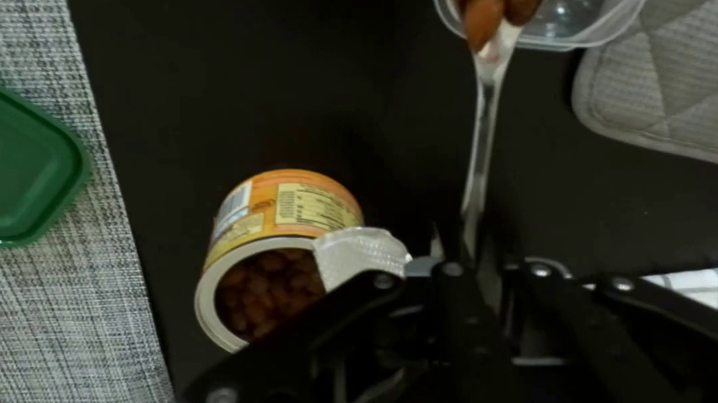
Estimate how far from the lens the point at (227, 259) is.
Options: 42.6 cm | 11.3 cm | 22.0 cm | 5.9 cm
22.0 cm
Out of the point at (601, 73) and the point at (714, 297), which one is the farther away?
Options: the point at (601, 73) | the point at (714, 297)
the point at (714, 297)
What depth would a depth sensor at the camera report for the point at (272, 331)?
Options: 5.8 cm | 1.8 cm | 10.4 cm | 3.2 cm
10.4 cm
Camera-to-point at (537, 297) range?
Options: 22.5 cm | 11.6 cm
11.6 cm
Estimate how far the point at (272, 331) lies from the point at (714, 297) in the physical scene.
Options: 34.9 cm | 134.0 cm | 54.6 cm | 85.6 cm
34.9 cm
